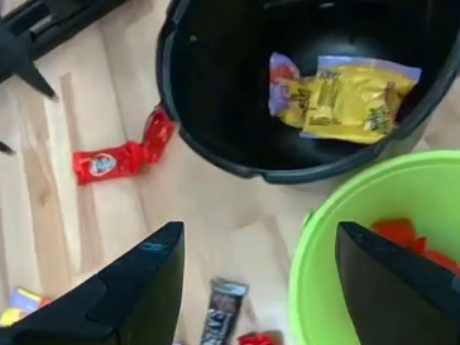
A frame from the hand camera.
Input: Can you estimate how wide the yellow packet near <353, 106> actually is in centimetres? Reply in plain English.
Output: Maybe 6.5 cm.
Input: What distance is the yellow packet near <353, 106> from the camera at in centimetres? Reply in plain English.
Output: Its depth is about 30.9 cm.
